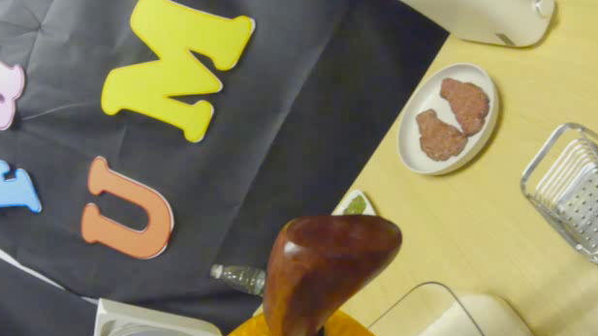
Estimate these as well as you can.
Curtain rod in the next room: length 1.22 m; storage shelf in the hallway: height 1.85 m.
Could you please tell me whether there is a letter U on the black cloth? Yes, there is a letter U on the black cloth.
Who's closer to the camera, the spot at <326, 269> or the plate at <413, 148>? The spot at <326, 269>.
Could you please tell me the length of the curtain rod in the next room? 1.22 m
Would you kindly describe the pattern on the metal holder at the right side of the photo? The metal holder has rows of small holes in it.
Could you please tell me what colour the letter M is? Yellow
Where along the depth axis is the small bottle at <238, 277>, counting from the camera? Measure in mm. 592 millimetres.
